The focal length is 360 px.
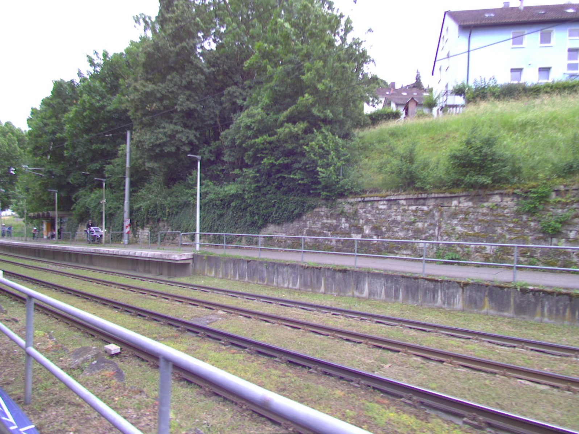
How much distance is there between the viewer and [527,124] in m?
12.9

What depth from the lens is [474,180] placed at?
36.3ft

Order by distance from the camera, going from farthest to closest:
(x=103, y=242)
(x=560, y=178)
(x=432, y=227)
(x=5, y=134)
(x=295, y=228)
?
(x=5, y=134) > (x=103, y=242) > (x=295, y=228) > (x=432, y=227) > (x=560, y=178)

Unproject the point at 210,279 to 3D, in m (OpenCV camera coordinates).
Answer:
(-3.18, 2.43, 14.53)

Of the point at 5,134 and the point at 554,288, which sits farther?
the point at 5,134

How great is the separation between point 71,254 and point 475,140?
2540 centimetres

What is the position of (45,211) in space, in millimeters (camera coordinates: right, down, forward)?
(-27775, -620, 40597)

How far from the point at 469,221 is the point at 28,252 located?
115 feet

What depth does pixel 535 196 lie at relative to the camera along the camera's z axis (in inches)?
399

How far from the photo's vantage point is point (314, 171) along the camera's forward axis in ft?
49.2

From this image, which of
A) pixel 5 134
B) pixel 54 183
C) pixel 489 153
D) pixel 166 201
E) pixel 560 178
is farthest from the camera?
pixel 5 134

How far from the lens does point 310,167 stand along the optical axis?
15179 mm

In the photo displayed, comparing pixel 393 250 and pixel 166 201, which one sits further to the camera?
pixel 166 201

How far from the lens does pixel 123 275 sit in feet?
54.7

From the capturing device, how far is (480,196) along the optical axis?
36.5 ft

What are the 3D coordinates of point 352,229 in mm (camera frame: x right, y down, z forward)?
(2396, 467, 13801)

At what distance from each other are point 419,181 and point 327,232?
4.14m

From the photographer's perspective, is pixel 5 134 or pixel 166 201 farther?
pixel 5 134

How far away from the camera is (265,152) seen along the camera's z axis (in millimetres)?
15984

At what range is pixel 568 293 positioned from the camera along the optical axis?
723 centimetres

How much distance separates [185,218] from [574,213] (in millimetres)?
17542

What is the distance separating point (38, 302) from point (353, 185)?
11617 mm

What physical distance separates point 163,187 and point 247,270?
459 inches
